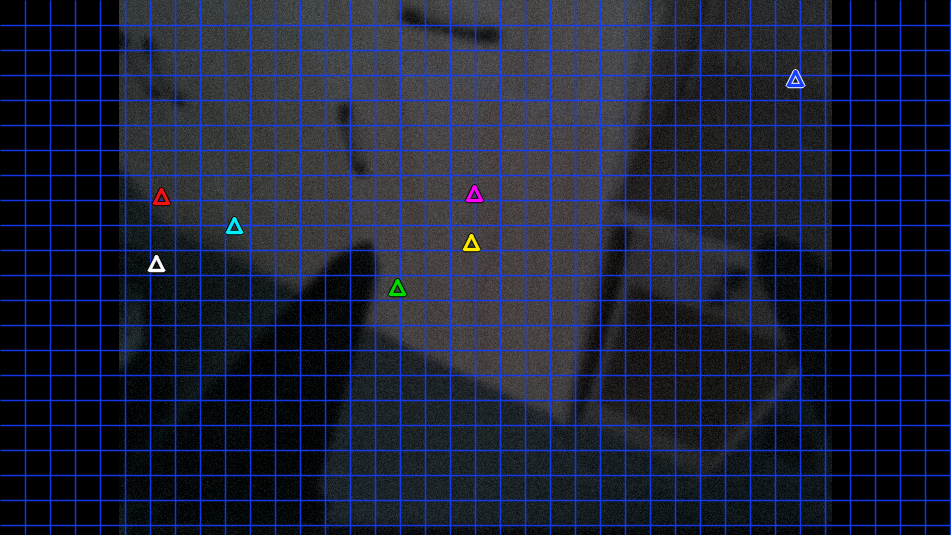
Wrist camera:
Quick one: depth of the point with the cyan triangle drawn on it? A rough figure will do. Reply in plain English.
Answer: Depth: 120 cm.
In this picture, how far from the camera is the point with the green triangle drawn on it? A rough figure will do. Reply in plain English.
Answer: Close to 99 cm.
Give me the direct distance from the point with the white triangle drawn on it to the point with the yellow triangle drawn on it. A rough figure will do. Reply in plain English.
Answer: Close to 110 cm.
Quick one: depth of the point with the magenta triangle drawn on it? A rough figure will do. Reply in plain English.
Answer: The depth is 69 cm.
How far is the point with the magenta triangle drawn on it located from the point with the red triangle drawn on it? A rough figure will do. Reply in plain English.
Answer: roughly 101 cm
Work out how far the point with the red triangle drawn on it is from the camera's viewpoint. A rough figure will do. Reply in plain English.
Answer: Around 131 cm.
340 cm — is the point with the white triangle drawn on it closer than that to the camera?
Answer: Yes
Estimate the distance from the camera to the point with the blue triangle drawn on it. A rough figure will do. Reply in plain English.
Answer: The camera is 76 cm from the point with the blue triangle drawn on it.
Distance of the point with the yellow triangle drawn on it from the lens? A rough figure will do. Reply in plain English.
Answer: It's about 77 cm away.
